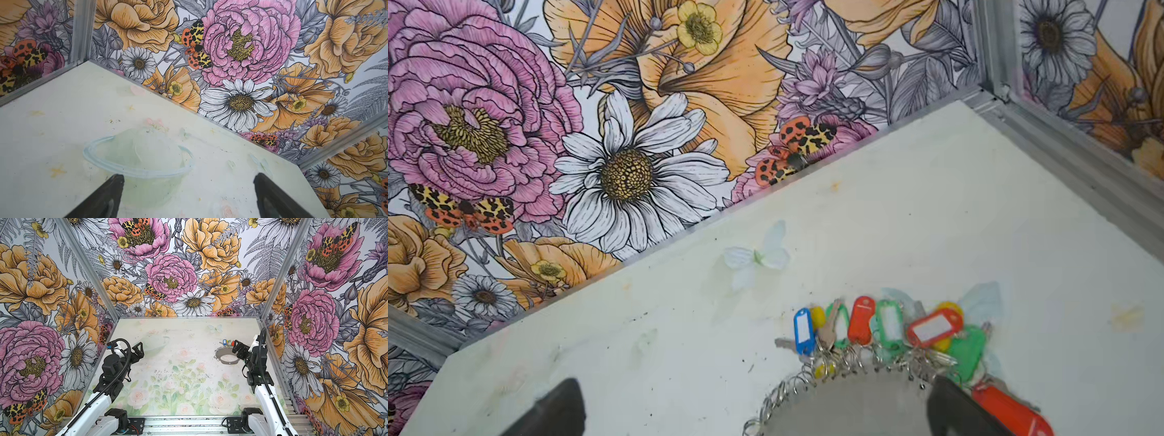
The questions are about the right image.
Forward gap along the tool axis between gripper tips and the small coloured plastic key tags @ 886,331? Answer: Approx. 17.1 cm.
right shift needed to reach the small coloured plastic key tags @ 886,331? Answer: yes
